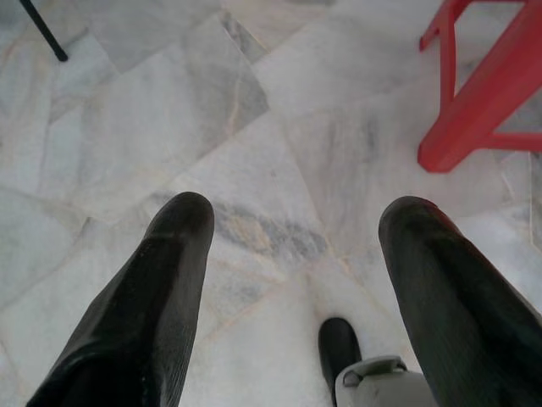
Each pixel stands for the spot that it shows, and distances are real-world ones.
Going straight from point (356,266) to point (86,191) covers 59.5 cm.
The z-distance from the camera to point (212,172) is 73.2 cm.
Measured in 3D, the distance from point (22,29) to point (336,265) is 102.2 cm.
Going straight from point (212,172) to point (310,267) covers 28.5 cm.
